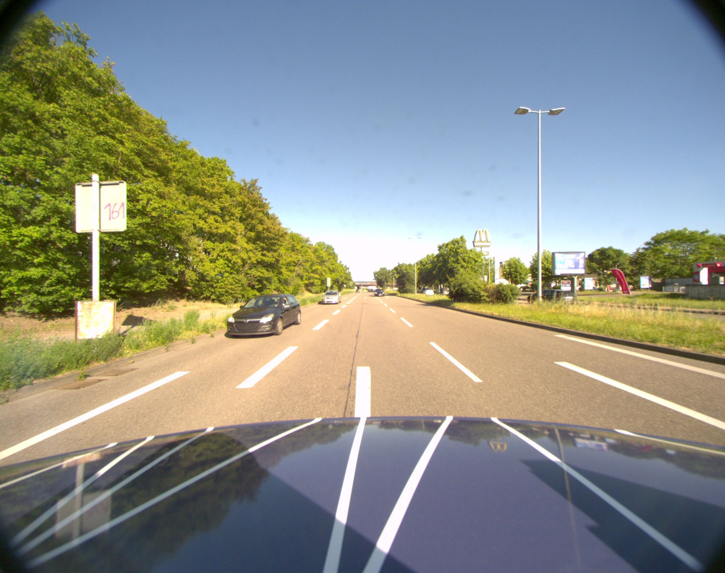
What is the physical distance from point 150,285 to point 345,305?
15803mm

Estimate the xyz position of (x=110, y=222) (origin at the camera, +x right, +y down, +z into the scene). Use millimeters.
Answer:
(-5954, -1562, 5989)

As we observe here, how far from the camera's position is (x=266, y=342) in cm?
845

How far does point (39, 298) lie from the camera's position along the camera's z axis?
8383 millimetres

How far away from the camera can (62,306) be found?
870 cm

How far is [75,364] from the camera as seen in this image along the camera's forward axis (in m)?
4.76

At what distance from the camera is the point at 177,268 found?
1403cm

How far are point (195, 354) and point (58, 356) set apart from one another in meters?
2.55

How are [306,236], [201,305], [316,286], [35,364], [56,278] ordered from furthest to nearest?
[306,236] → [316,286] → [201,305] → [56,278] → [35,364]

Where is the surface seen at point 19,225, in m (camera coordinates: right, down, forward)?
(-9.80, -1.83, 7.24)

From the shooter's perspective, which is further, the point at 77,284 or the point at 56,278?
the point at 77,284

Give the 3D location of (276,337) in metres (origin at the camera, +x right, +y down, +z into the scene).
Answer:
(-3.05, 1.68, 8.87)

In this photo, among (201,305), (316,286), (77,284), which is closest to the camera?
(77,284)

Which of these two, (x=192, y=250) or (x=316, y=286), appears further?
(x=316, y=286)

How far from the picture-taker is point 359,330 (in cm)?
1005

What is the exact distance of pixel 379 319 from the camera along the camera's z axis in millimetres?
13502

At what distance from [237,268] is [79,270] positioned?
1007 centimetres

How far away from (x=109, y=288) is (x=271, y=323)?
730 centimetres

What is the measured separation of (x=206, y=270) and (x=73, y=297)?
7.23 meters

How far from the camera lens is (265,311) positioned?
9383 millimetres

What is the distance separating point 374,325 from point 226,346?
5822 mm

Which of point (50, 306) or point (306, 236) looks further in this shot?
point (306, 236)

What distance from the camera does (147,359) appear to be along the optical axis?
20.5 ft
